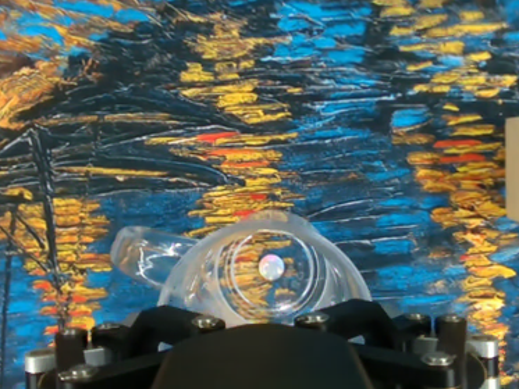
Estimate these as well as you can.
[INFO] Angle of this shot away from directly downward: 5 deg
